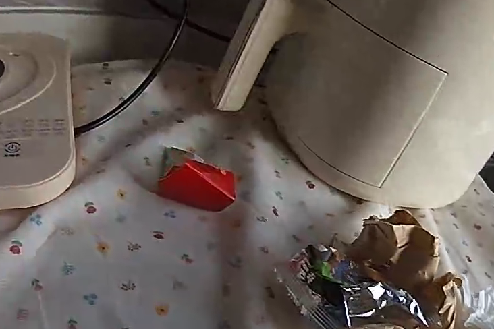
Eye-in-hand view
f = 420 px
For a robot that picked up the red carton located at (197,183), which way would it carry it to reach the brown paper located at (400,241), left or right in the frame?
right
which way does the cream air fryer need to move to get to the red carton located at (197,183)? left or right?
left
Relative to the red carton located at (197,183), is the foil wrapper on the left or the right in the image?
right
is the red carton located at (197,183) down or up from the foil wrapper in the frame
up
